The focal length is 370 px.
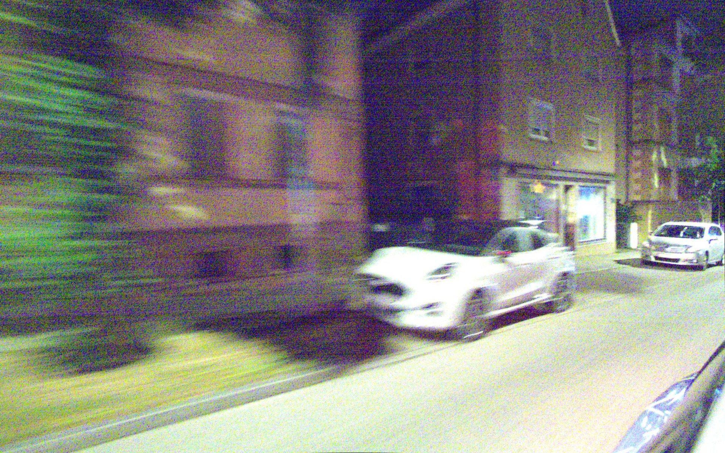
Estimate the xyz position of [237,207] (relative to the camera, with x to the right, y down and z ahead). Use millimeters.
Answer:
(-2280, -259, 7099)

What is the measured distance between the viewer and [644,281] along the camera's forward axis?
974 centimetres

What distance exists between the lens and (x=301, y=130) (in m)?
5.20

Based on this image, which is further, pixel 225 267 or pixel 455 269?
pixel 225 267

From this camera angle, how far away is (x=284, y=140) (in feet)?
25.4

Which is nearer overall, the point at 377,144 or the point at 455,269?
the point at 455,269

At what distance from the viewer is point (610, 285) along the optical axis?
356 inches

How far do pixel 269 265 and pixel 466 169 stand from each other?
28.3 feet

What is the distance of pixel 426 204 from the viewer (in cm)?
1500

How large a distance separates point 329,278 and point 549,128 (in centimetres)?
1092

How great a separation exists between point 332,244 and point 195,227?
2864mm

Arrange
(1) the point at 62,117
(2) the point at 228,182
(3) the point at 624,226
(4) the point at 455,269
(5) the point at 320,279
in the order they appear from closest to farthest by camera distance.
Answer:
(1) the point at 62,117, (4) the point at 455,269, (2) the point at 228,182, (5) the point at 320,279, (3) the point at 624,226

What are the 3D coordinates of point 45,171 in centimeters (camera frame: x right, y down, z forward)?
(-251, -39, 302)

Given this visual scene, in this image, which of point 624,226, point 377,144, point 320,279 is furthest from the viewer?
point 624,226

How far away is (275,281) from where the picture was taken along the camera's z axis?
751cm

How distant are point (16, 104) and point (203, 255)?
4.51 metres

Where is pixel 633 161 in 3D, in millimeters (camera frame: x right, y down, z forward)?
(15738, -3312, 21365)

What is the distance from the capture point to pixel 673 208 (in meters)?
23.0

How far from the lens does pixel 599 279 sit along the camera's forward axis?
9701mm

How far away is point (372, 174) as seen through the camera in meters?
17.7

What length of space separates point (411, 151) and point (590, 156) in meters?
7.74

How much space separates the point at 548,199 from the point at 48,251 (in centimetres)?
1552
